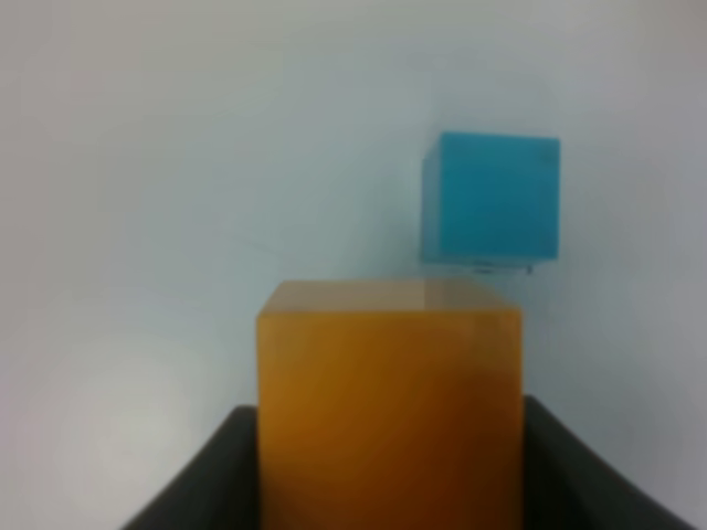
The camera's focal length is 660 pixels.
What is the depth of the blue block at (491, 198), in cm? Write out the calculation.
True size ≈ 4.0 cm
Edges: (489, 262), (493, 136)
Size in pixels = √((493 − 489)² + (262 − 136)²) = 126 px
Depth = focal length × true size ÷ size in pixels = 660 × 4.0 ÷ 126 = 21.0 cm
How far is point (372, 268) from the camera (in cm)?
24.6
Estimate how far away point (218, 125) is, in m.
0.25
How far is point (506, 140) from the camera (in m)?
0.21
